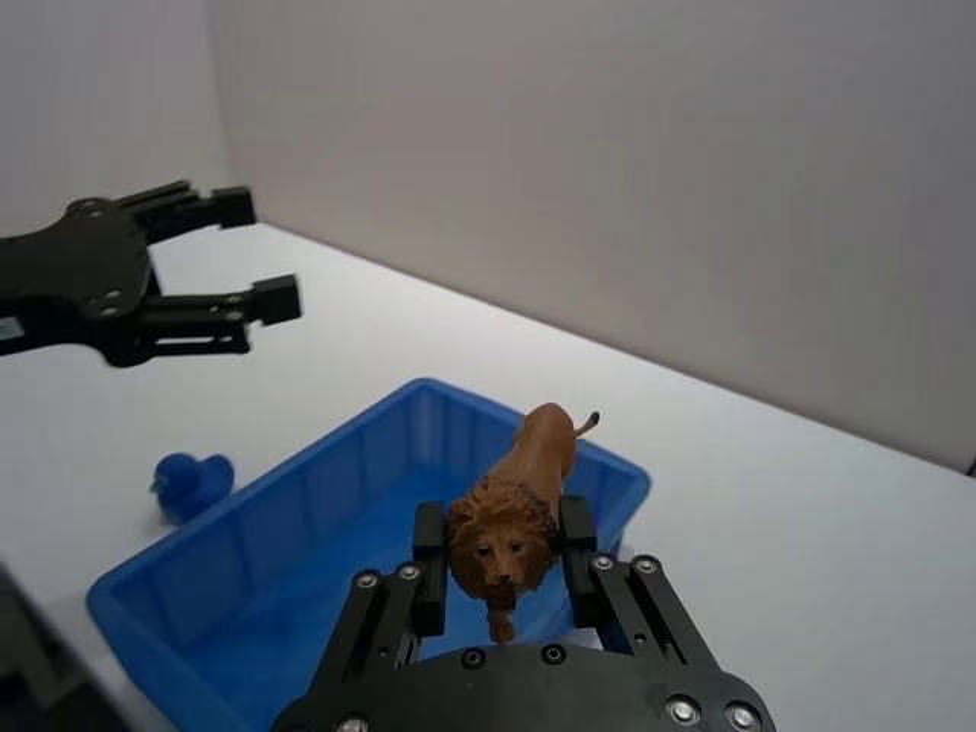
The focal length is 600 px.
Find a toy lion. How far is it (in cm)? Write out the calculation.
Location: (519, 513)
Opposite edges: (470, 491), (554, 537)
Span in the image = sqrt((554 - 470)**2 + (537 - 491)**2) = 96 px
Physical span ~ 2.6 cm
Depth = focal length * physical span / span in the image = 600 * 2.6 / 96 = 16.2 cm
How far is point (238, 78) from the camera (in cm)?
80.1
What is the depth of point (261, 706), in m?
0.289
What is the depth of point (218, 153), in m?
0.872
